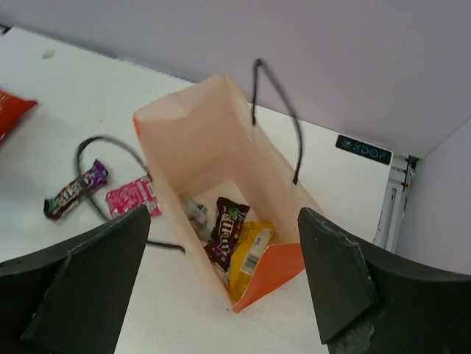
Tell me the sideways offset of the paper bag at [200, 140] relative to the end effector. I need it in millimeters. Left 40 millimeters.
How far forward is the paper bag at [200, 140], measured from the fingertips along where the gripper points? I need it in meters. 0.194 meters.
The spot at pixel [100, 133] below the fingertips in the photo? No.
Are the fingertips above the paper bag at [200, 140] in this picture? No.
